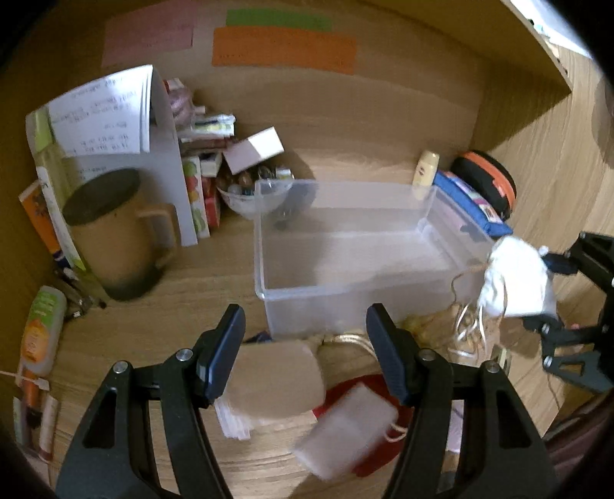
**Estimate how far from the lens pixel (118, 175) is.
(a) 0.11 meters
(b) 0.08 meters
(c) 0.17 meters
(d) 0.05 meters**
c

**Which is nearer in depth, pixel (474, 360) or pixel (315, 192)?
(a) pixel (315, 192)
(b) pixel (474, 360)**
b

**quick check: pixel (297, 323) or pixel (235, 203) closer to cam?
(a) pixel (235, 203)
(b) pixel (297, 323)**
b

**Is the separation between pixel (280, 227) and the camera under 0.14 meters?
(a) Yes
(b) No**
b

**What's the camera depth reading for pixel (353, 202)?
(a) 0.14 meters
(b) 0.58 meters
(c) 1.17 meters
(d) 0.29 meters**
d

